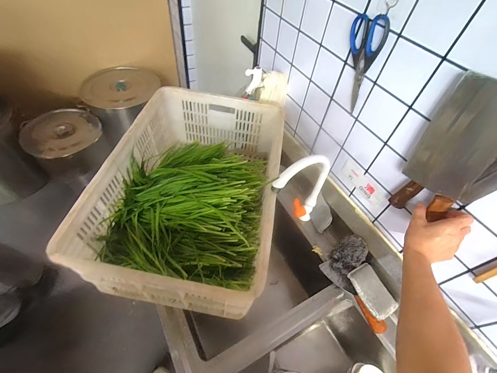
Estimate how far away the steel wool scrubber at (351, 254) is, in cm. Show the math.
Opposite edges: (333, 269), (364, 239)
Real span ≈ 11.9 cm
Apparent span = √((364 − 333)² + (269 − 239)²) = 43 px
Focal length ≈ 250 px
Distance = focal length × real span ÷ apparent span = 250 × 11.9 ÷ 43 = 69.2 cm
